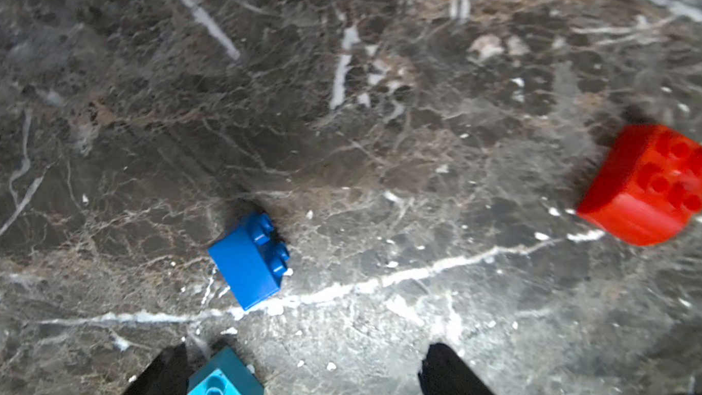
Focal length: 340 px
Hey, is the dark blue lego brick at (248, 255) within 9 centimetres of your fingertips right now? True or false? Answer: True
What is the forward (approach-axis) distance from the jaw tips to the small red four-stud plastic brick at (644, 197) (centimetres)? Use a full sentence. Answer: Depth-wise, along the approach, the small red four-stud plastic brick at (644, 197) lies in front of the fingers by 6.9 centimetres.
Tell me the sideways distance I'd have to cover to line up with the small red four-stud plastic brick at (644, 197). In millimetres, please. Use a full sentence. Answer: The side-to-side move that centers the gripper on the small red four-stud plastic brick at (644, 197) is 154 millimetres right.
